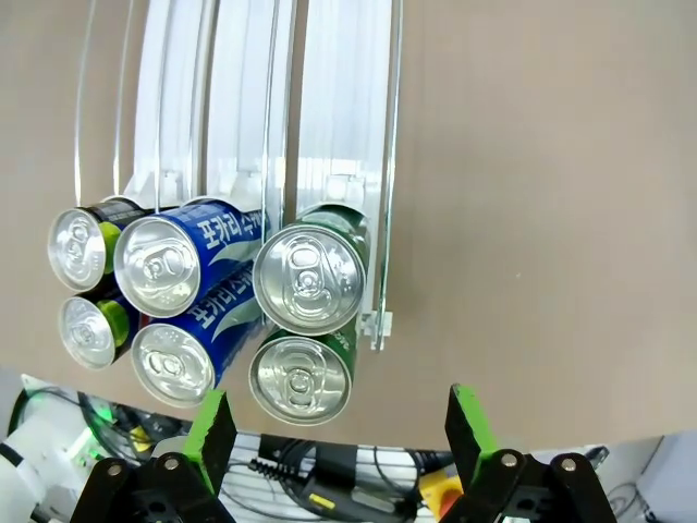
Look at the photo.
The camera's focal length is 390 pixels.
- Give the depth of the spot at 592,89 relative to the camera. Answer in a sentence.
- From the lens, the spot at 592,89 is about 26.1 cm away.
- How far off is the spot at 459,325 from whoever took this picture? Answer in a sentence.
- The camera sees the spot at 459,325 at a depth of 32.2 cm.
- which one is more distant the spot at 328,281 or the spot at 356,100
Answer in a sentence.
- From the camera's viewpoint, the farther of the spot at 328,281 and the spot at 356,100 is the spot at 356,100.
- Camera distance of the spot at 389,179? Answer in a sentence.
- In camera coordinates, the spot at 389,179 has a depth of 29.1 cm.
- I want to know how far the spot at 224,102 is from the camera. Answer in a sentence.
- The camera sees the spot at 224,102 at a depth of 28.3 cm.
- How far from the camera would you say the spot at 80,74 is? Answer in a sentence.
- The spot at 80,74 lies at roughly 28.6 cm from the camera.
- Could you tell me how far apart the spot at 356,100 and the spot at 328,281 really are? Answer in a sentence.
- Measured in 3D, the distance from the spot at 356,100 to the spot at 328,281 is 16.8 cm.
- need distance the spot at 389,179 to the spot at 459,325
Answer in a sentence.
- Going straight from the spot at 389,179 to the spot at 459,325 covers 13.3 cm.
